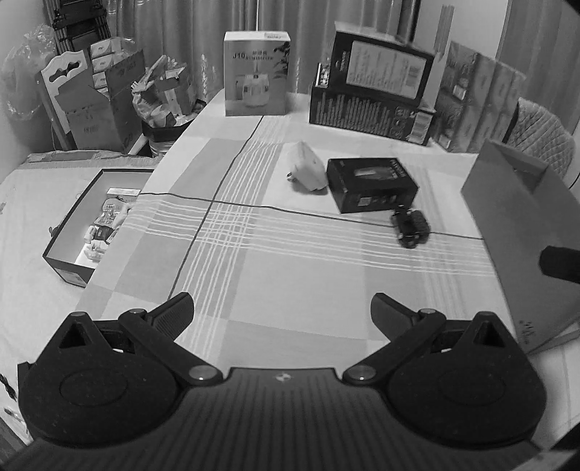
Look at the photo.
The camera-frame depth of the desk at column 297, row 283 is 0.304 metres.
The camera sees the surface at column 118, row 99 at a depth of 0.855 metres.
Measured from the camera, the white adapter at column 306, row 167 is 0.370 metres away.
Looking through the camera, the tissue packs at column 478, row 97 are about 0.434 metres away.
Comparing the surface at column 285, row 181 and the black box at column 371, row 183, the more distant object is the surface at column 285, row 181.
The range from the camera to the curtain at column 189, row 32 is 1.195 metres.
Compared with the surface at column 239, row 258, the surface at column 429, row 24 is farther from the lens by 0.516 metres.
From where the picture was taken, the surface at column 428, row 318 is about 0.085 metres away.
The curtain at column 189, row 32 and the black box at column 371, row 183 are 1.517 metres apart.
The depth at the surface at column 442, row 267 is 0.328 metres.
